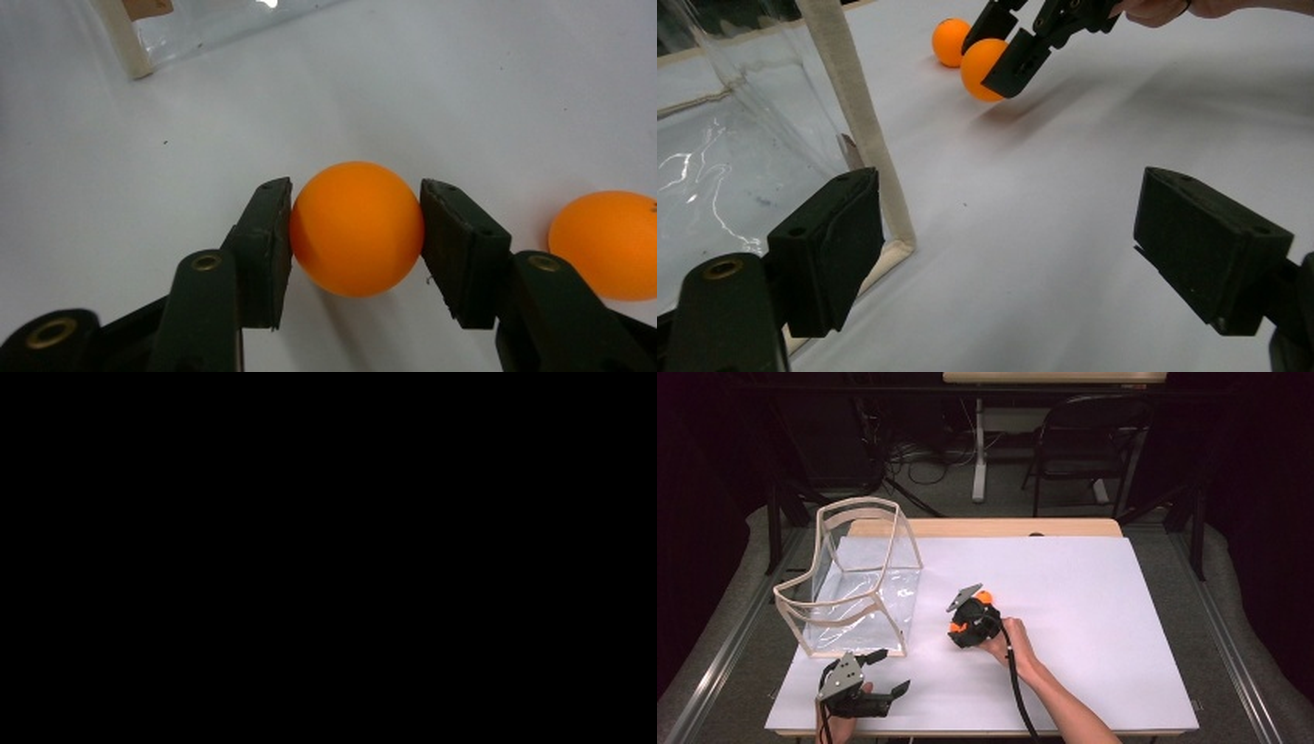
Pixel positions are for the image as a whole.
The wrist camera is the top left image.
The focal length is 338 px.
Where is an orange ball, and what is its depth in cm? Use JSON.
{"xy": [357, 228], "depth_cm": 7.3}
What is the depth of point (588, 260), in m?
0.116
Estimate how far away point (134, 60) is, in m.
0.147
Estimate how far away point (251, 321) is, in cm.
7.1
